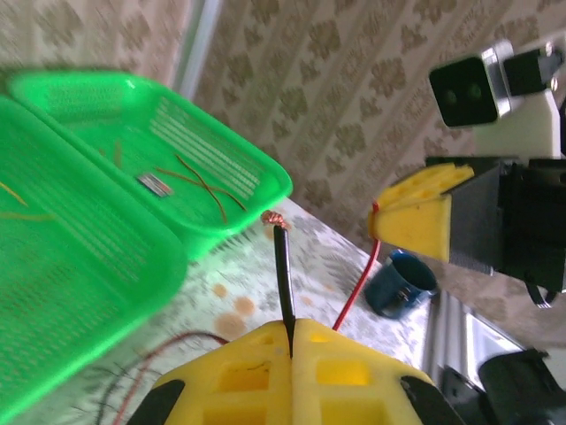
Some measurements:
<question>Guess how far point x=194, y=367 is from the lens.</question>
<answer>6.9 cm</answer>
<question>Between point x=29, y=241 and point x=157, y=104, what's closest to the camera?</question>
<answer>point x=29, y=241</answer>
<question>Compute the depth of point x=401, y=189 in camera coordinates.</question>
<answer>20.0 cm</answer>
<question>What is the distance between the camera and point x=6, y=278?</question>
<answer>34.7 cm</answer>
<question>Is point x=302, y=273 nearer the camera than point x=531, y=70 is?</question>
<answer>no</answer>
